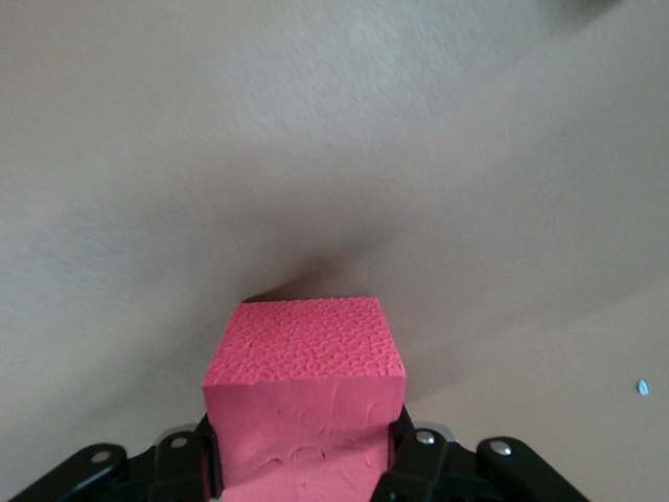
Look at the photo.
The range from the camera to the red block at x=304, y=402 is 4.8 inches.
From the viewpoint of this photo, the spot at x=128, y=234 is 6.3 inches away.
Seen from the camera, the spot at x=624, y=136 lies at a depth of 6.4 inches.
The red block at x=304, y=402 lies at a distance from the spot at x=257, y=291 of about 2.4 inches.
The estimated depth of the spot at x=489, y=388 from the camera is 7.4 inches.
